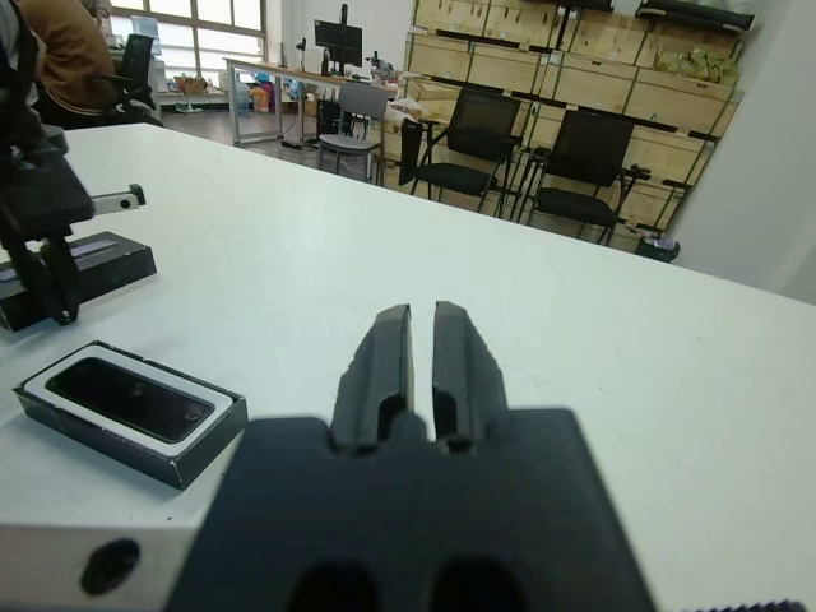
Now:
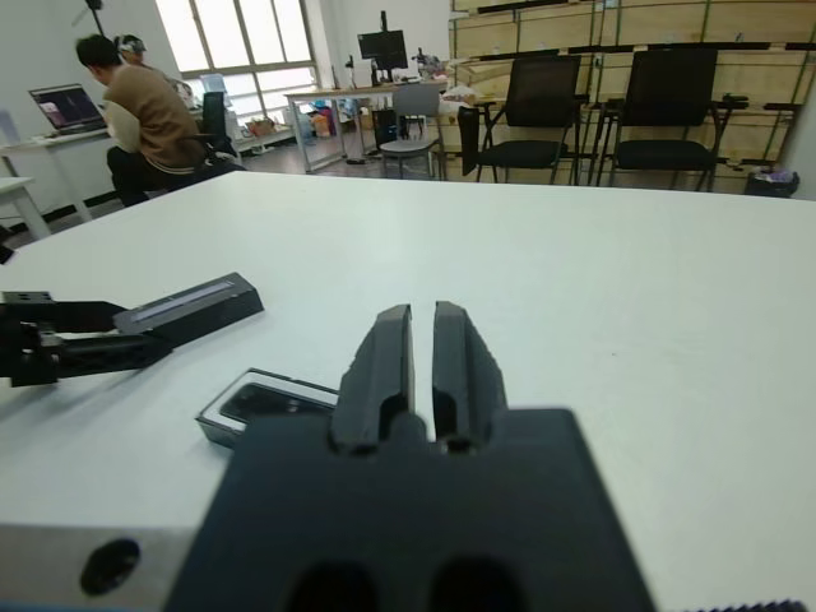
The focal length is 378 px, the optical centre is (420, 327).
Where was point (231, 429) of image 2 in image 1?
[53, 405]
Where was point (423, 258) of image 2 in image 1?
[331, 255]
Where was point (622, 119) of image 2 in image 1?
[547, 167]
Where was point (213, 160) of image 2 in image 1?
[127, 107]
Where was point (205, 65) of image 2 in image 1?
[140, 6]
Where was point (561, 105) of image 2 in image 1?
[498, 141]
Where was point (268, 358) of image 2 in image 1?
[125, 333]
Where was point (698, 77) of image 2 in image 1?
[614, 144]
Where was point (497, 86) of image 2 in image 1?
[443, 108]
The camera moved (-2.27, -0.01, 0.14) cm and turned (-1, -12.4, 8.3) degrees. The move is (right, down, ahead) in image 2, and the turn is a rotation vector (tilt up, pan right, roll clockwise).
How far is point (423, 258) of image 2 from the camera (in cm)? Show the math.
Same point in image 1: (331, 255)
Lens distortion: small
Corrected for the turn = (331, 255) rotated by (1, 12.4, -8.3) degrees = (404, 258)
Disparity in x = 404 - 423 = -19 px
Pixels from centre = 404 - 420 = -16 px
Depth = (focal length * move right - pixels from centre * move ahead) / disparity = (378 * (-2.27) - (-16) * 0.14) / (-19) = (-858.06 - (-2.24)) / (-19) = -855.82 / (-19) = 45.0 cm
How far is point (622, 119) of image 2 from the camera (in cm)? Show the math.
Same point in image 1: (547, 167)
Lens distortion: small
Corrected for the turn = (547, 167) rotated by (1, 12.4, -8.3) degrees = (619, 118)
Disparity in x = 619 - 622 = -3 px, too small to triangulate
Depth by eye: about 219.6 cm
